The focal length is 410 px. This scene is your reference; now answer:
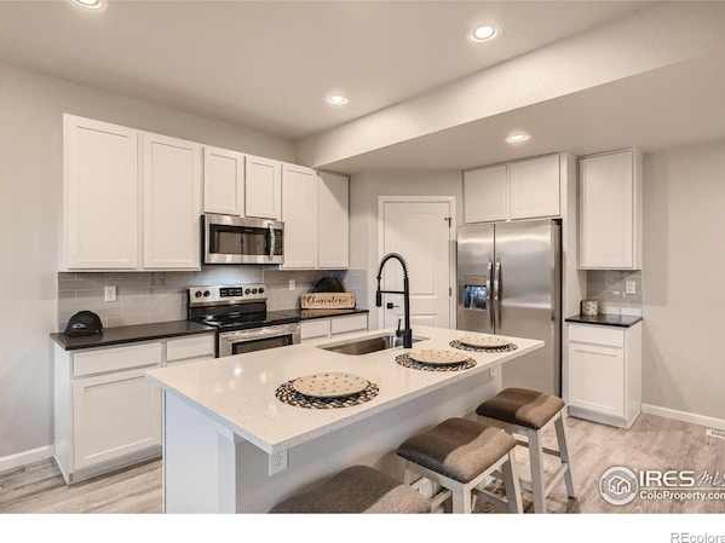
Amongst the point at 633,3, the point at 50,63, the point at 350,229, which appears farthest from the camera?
the point at 350,229

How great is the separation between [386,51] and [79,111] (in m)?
2.20

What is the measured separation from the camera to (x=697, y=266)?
3370mm

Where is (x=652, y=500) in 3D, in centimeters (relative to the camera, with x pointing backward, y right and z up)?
(-226, 160, -126)

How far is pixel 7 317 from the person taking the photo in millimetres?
2628

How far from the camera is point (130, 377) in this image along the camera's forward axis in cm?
259

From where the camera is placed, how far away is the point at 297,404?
4.24 feet

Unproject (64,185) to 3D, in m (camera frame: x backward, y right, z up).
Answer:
(-2.58, -1.88, 0.54)

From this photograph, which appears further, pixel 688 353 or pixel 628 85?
pixel 688 353

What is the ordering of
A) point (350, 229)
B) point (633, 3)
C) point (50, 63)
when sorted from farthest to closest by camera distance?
point (350, 229), point (50, 63), point (633, 3)

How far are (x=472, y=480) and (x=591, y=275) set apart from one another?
3057 mm

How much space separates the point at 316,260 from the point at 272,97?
156 cm

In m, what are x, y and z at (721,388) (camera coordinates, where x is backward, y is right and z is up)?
(-3.28, 2.86, -0.93)

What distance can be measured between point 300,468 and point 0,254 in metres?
2.51

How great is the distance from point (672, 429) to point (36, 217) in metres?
4.92

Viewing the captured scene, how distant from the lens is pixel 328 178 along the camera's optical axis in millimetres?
4190

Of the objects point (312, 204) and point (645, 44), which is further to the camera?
point (312, 204)

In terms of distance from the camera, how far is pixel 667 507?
218 cm

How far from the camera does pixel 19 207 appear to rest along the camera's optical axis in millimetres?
2669

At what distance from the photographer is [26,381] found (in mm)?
2693

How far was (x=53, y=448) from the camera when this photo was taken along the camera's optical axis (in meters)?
2.77

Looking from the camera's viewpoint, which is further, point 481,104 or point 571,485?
point 481,104

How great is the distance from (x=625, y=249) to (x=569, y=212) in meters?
0.54
